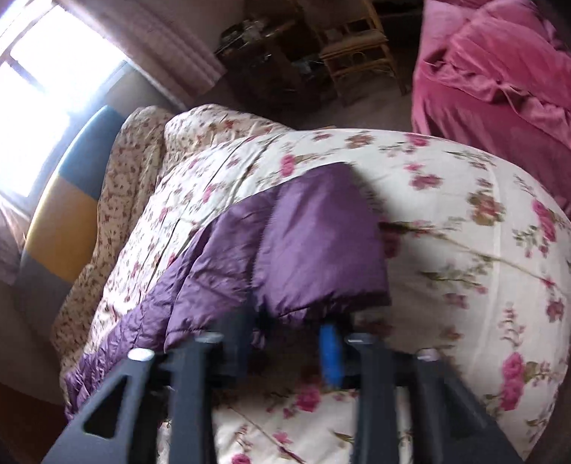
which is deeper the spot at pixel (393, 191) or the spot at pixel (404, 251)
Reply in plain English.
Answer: My answer is the spot at pixel (393, 191).
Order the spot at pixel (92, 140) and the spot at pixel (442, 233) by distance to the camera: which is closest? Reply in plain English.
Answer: The spot at pixel (442, 233) is the nearer one.
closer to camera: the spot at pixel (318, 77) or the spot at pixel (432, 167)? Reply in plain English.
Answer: The spot at pixel (432, 167) is closer.
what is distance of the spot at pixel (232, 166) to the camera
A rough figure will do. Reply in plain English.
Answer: Close to 0.30 m.
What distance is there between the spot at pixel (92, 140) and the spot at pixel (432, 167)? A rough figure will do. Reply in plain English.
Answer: Approximately 1.14 m.
